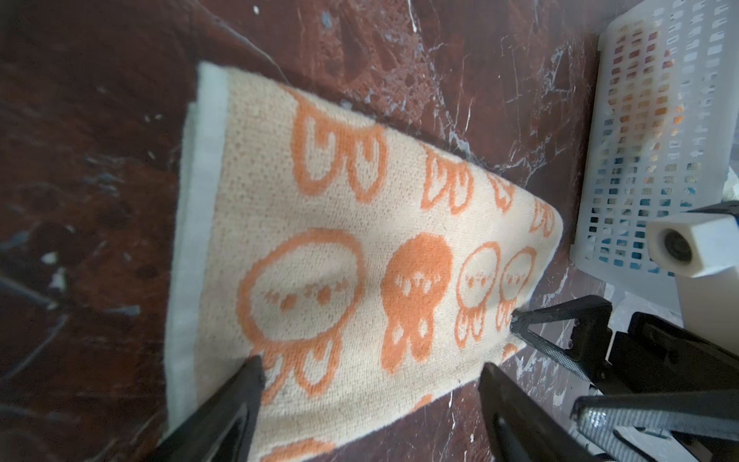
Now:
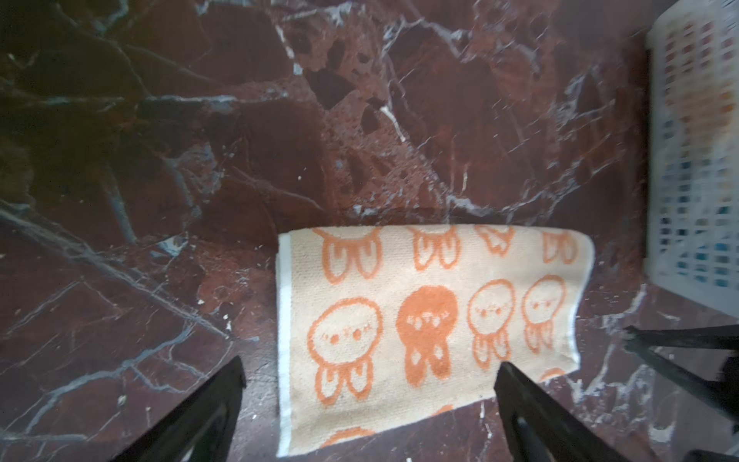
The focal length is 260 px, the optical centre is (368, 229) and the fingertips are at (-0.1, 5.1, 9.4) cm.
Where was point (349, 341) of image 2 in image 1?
[310, 306]
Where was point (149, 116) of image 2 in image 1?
out of view
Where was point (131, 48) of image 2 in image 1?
out of view
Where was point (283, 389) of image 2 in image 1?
[180, 380]
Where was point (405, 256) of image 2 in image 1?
[415, 179]
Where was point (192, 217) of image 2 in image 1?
out of view
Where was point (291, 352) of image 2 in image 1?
[202, 319]
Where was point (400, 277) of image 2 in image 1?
[402, 211]
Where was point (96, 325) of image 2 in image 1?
out of view
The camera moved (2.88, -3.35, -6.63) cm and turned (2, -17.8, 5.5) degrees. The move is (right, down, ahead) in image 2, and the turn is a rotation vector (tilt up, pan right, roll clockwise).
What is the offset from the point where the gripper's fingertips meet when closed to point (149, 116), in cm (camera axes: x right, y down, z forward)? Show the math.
Match in image 1: out of view, so can't triangulate
Depth by eye ≈ 13.6 cm
Right of the camera ≈ -11.5 cm
Down from the camera ≈ -5.6 cm
Offset = (right, down, depth) - fingertips = (-11.5, -5.6, 13.6) - (-0.1, 5.1, 9.4) = (-11.4, -10.7, 4.2) cm
If I closed now, would that point be between the fingertips? no
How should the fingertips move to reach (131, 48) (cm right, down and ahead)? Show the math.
Match in image 1: out of view, so can't triangulate
Depth by eye ≈ 13.2 cm
Right of the camera ≈ -12.1 cm
Down from the camera ≈ -8.6 cm
Offset = (right, down, depth) - fingertips = (-12.1, -8.6, 13.2) - (-0.1, 5.1, 9.4) = (-12.0, -13.7, 3.8) cm
If I closed now, would that point be between the fingertips? no
